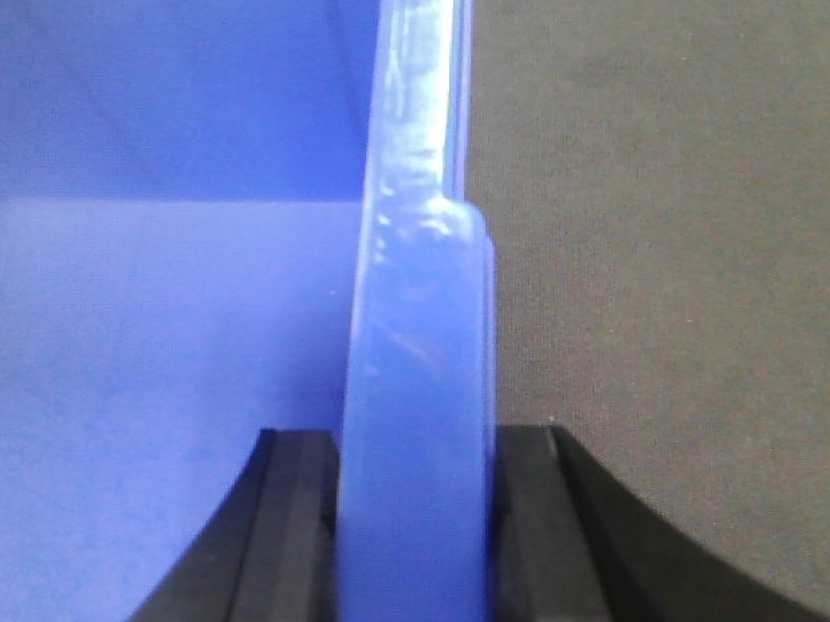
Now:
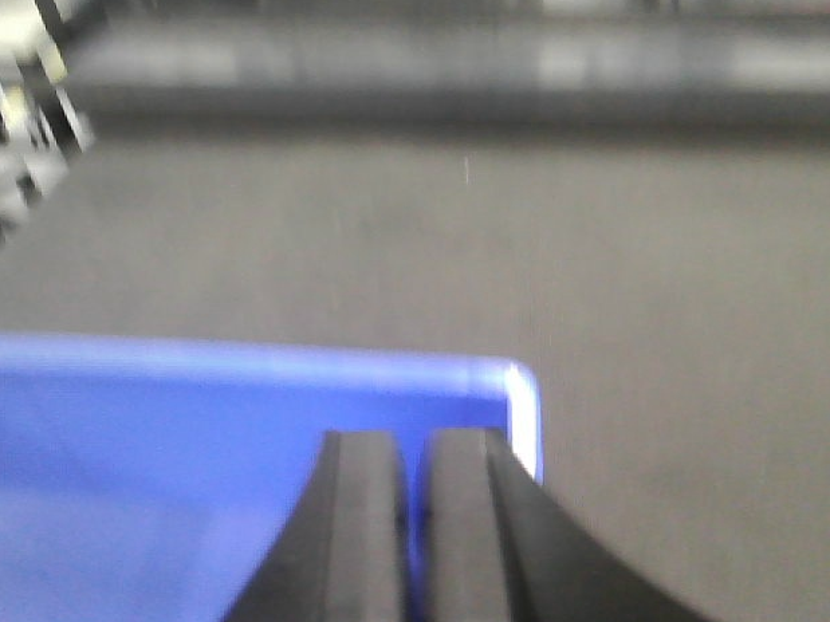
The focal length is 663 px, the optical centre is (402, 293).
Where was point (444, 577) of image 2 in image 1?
moved
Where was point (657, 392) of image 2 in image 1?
[626, 16]
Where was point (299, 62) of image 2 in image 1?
out of view
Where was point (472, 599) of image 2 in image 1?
moved
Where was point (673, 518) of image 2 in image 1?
[623, 122]
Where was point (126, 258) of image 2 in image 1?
out of view
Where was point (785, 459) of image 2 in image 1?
[740, 69]
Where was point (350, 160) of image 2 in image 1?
out of view
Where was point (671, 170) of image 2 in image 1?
out of view
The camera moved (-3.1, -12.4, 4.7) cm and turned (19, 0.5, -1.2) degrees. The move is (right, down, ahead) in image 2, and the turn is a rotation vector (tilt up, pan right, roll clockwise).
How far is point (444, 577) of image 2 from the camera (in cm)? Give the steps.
Match in image 1: it moved, so can't triangulate
Depth ≈ 7.5 cm
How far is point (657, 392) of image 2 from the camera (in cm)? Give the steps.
Match in image 1: (626, 16)
Lens distortion: small
Without the rotation = (626, 16) rotated by (-19, -0.5, 1.2) degrees = (606, 255)
Disparity in y = 255 - 392 = -137 px
Pixels from centre = 255 - 293 = -38 px
Depth = (focal length · move down - pixels from centre · move ahead) / disparity = (663 · (-12.4) - (-38) · 4.7) / (-137) = (-8221.2 - (-178.6)) / (-137) = -8042.6 / (-137) = 58.7 cm
